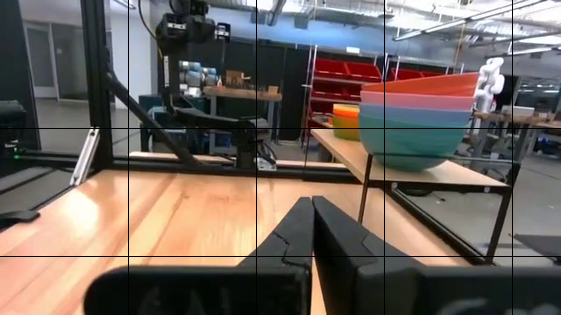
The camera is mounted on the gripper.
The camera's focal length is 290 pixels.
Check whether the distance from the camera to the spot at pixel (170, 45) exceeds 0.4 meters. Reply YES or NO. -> YES
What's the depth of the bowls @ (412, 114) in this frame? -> Close to 0.35 meters.
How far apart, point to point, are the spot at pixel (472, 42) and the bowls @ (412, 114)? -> 5.99 meters
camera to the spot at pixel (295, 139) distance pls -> Roughly 4.79 meters from the viewpoint.
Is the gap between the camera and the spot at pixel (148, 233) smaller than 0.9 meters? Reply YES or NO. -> YES
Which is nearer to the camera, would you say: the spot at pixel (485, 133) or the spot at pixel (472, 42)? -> The spot at pixel (485, 133) sits closer.
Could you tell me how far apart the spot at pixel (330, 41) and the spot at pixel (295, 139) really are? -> It comes to 1.80 meters.
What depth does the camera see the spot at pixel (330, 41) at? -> Somewhere near 4.88 meters.
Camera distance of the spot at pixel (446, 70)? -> Maybe 5.03 meters.
